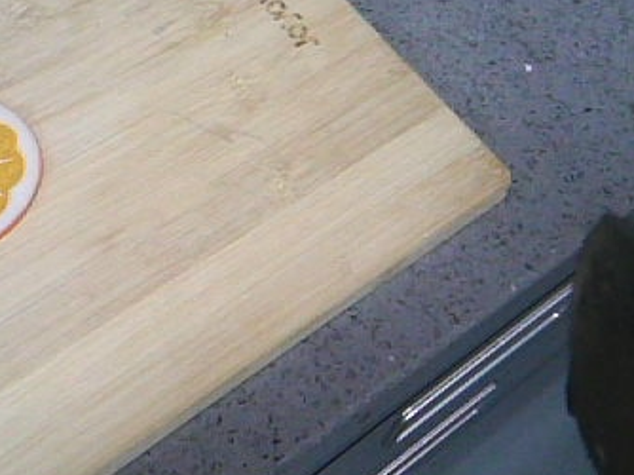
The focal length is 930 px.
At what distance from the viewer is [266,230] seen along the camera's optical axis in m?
0.31

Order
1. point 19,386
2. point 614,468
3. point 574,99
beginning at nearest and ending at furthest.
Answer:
point 614,468 < point 19,386 < point 574,99

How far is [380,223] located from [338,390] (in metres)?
0.06

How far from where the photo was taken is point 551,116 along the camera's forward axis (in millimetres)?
354

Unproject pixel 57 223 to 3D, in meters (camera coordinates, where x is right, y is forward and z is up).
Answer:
(-0.084, 0.300, 0.004)

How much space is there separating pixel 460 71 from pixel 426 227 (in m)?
0.08

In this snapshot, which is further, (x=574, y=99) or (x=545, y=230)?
(x=574, y=99)

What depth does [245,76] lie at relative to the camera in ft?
1.08

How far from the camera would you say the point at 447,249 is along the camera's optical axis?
326 mm

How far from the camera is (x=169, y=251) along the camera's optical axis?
300mm

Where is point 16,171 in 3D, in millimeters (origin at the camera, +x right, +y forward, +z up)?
(-99, 302, 21)

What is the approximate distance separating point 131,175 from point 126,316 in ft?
0.16

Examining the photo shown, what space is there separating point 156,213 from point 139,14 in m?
0.08

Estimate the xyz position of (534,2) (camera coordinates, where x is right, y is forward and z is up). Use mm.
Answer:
(89, 378, 96)

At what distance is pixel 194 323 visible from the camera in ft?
0.95

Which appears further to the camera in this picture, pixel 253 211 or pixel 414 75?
pixel 414 75

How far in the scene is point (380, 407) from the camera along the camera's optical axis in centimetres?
31.7

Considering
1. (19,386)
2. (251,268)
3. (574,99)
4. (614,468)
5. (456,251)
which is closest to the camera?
(614,468)

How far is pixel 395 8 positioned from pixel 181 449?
0.19 metres

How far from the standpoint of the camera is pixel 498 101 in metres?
0.35

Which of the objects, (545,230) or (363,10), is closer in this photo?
(545,230)

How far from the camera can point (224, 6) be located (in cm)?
34.4

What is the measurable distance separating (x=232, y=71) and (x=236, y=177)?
0.144 feet
